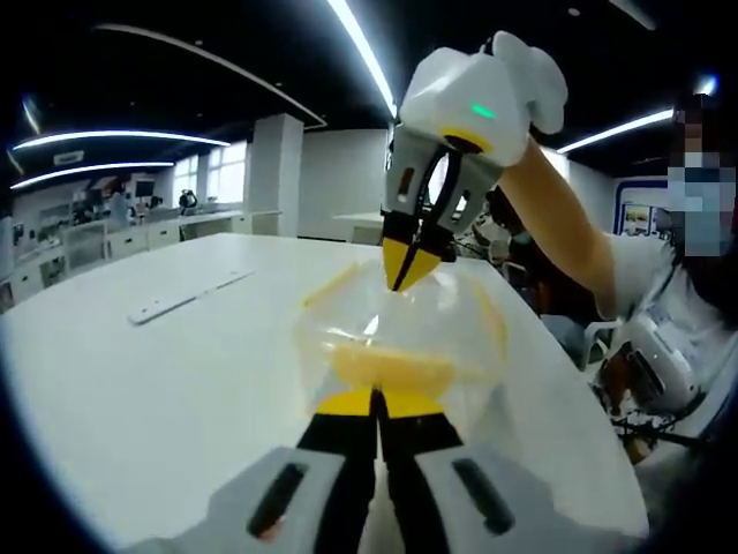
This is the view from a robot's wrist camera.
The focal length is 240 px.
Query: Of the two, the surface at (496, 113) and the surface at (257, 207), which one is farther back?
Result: the surface at (257, 207)
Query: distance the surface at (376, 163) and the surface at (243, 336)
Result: approx. 16.6 ft
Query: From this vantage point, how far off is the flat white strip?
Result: approx. 1.1 ft
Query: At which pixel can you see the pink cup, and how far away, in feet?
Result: not in this picture
